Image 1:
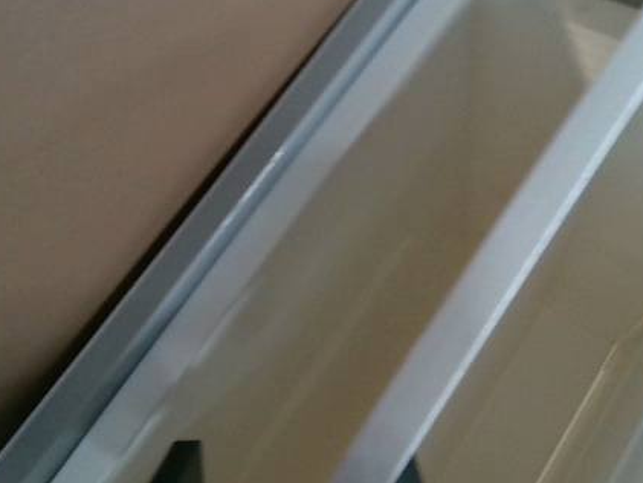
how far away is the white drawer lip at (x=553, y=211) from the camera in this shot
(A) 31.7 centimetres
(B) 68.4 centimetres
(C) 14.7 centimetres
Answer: C
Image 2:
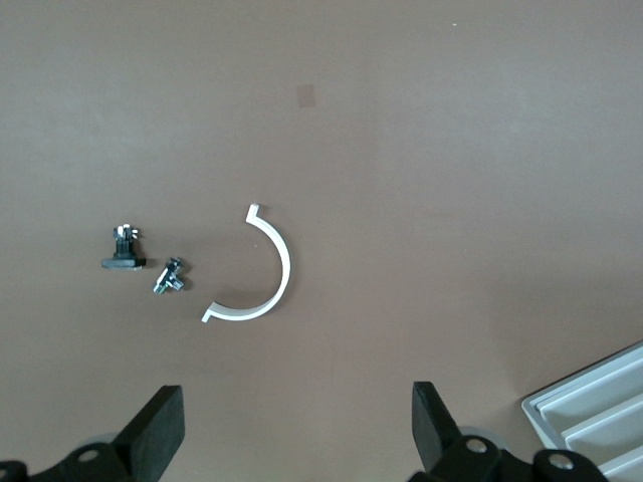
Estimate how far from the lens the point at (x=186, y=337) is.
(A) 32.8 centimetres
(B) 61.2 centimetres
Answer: B
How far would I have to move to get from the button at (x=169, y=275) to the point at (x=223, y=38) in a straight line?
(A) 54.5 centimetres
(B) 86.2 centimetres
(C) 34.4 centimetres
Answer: C
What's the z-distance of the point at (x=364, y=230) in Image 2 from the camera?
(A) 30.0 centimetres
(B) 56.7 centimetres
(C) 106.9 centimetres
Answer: B
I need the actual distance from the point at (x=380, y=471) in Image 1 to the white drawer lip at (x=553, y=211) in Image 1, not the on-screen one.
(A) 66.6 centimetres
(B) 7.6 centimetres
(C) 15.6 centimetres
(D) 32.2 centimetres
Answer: B
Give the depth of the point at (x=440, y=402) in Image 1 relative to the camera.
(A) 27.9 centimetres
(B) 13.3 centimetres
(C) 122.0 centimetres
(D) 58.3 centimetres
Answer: B
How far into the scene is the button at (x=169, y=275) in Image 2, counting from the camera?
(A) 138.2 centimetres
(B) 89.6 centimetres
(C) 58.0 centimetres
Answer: C
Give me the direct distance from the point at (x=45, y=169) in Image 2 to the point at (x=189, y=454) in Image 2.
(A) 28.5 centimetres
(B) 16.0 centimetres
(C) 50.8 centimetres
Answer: C
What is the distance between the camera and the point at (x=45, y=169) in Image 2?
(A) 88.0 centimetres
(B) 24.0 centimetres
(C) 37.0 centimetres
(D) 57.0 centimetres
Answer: D
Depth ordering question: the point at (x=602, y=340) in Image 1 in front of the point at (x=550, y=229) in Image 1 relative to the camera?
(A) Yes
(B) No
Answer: B
